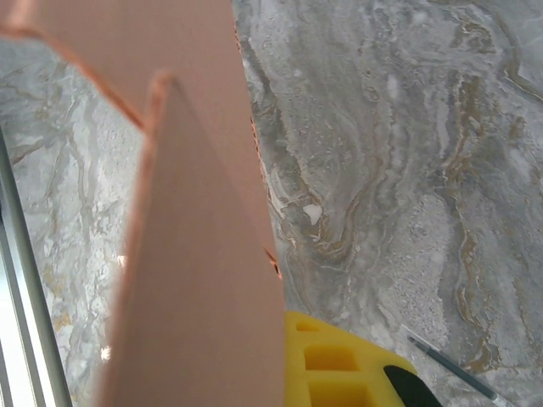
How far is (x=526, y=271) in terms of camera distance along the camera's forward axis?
1.008 feet

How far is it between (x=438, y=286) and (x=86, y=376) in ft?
1.139

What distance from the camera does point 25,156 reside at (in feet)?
1.335

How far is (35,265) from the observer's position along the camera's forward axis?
0.359m

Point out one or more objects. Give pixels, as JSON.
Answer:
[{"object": "card", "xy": [195, 280]}]

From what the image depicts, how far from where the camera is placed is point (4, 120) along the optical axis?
1.406 ft

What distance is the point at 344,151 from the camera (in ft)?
1.198

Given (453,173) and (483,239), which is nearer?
(483,239)

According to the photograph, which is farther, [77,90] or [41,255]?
[77,90]

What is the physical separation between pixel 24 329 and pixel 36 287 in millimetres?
42

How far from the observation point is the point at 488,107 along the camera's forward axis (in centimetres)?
36.5

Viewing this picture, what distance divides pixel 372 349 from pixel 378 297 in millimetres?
264

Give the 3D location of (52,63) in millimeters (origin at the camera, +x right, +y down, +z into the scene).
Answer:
(-304, -194, 452)

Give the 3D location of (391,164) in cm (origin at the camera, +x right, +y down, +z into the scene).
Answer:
(12.7, -4.2, 35.4)

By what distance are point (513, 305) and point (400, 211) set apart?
0.130 metres

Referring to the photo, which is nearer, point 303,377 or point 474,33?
point 303,377

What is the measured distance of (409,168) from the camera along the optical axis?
1.153ft

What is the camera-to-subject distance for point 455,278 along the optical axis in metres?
0.312
